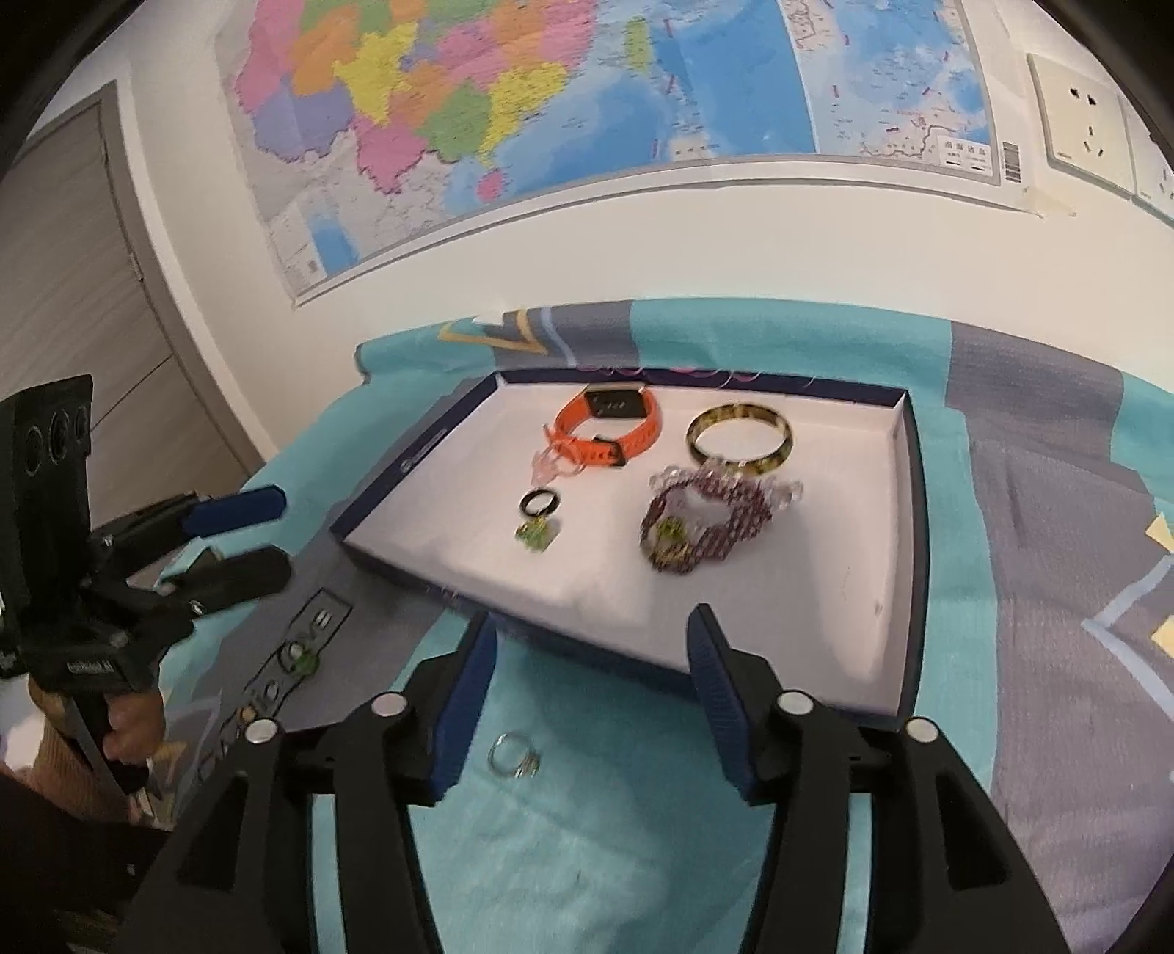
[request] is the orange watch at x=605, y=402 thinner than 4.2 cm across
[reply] no
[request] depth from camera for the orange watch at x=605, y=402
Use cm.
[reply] 29.1 cm
